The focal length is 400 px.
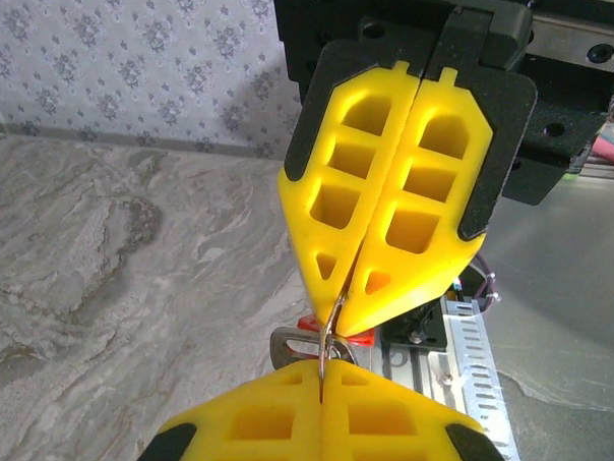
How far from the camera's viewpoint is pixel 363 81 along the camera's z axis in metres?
0.10

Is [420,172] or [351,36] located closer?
[420,172]

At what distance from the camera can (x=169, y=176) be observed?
0.63 meters

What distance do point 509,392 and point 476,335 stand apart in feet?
0.22

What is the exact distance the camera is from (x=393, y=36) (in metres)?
0.10

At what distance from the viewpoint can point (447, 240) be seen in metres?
0.09

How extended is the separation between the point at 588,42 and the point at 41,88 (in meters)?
0.86

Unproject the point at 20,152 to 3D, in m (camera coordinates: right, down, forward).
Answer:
(-0.476, -0.130, 0.665)

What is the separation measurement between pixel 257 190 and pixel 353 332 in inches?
21.10

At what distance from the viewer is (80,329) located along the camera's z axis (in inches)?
16.54

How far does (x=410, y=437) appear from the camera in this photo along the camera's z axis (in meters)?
0.06

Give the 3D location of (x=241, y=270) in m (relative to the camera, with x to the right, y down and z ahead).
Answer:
(-0.081, 0.049, 0.494)

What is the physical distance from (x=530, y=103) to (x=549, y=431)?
1.276 feet

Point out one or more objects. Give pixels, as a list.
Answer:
- keyring [331, 331]

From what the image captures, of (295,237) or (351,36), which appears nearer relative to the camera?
(295,237)

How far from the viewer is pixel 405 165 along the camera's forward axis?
0.09m

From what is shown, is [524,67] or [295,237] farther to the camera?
[524,67]

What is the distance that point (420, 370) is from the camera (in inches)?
15.87
